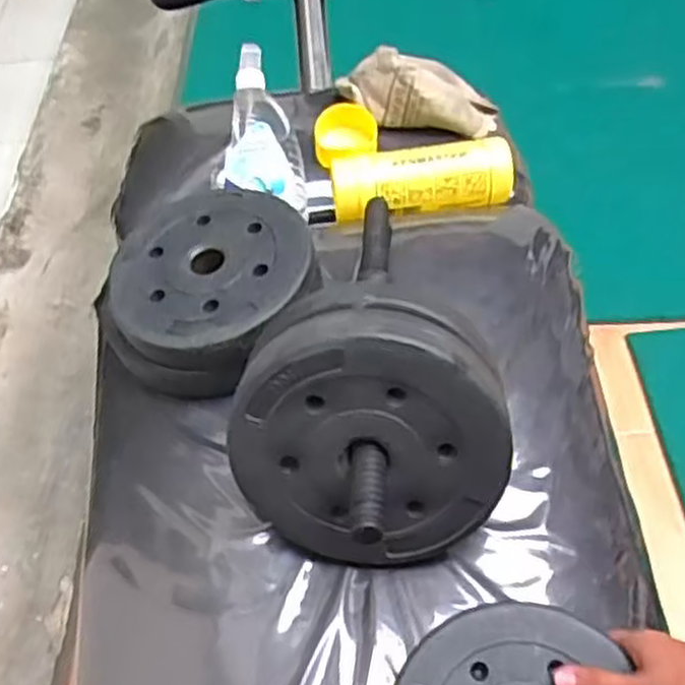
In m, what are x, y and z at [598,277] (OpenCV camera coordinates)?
(0.599, -0.151, 1.904)

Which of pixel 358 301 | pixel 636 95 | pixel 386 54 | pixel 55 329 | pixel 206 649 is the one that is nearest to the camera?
pixel 358 301

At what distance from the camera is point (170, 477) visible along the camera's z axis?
645mm

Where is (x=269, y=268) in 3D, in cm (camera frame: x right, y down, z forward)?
(-5.9, -6.0, 66.0)

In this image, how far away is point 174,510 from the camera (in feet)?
2.06

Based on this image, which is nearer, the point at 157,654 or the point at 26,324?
the point at 157,654

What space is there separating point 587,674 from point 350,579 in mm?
177

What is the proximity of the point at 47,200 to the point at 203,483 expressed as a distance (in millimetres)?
1283

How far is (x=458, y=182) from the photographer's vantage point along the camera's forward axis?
80.0cm

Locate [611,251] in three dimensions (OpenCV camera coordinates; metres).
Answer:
(0.624, -0.210, 1.886)

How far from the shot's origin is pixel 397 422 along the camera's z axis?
0.52 meters

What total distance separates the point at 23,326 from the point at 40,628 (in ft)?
2.00

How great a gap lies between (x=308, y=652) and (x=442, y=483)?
157mm

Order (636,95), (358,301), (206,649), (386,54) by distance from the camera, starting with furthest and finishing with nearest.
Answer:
(636,95) > (386,54) > (206,649) > (358,301)

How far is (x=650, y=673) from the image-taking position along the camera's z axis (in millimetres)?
483

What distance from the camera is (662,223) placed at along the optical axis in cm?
187.4

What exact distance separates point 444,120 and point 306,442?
1.546ft

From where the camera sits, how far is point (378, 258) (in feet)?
2.31

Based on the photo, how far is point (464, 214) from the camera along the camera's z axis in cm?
81.6

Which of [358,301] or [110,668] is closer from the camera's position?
[358,301]

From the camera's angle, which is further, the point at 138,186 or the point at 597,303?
the point at 597,303

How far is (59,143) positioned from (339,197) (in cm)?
124.0

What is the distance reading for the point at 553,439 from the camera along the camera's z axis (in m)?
0.65
